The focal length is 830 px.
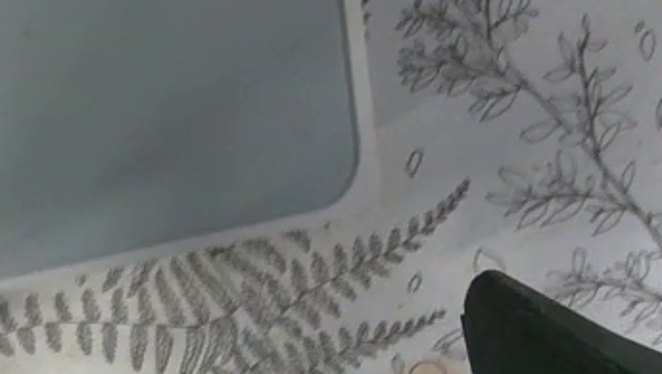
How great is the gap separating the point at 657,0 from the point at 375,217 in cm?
6.2

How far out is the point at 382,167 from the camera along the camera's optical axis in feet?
0.502

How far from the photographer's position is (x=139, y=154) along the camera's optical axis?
12.4 cm

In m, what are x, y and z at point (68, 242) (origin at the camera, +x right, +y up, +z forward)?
(-0.041, -0.009, 0.126)

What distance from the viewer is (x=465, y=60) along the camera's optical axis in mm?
148

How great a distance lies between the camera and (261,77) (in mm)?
125

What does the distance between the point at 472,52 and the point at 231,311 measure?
2.56 inches

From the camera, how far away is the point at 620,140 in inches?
6.41

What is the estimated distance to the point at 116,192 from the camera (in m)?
0.125

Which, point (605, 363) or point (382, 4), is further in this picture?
point (382, 4)

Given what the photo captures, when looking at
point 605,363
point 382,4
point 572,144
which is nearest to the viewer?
point 605,363

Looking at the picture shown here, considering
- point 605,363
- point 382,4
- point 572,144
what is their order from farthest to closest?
point 572,144, point 382,4, point 605,363

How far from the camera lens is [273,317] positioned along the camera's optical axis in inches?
6.34

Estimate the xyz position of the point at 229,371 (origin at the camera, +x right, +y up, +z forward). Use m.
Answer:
(-0.021, -0.037, 0.164)

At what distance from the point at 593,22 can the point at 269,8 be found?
0.204 ft

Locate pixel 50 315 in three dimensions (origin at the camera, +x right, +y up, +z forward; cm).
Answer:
(-5.2, -2.4, 14.9)

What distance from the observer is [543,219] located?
16.6 cm

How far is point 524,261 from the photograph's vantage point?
0.555 ft

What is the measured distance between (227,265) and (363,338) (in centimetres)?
3.3

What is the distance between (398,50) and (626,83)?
44 mm

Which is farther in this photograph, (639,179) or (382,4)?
(639,179)

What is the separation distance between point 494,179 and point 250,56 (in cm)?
5.8
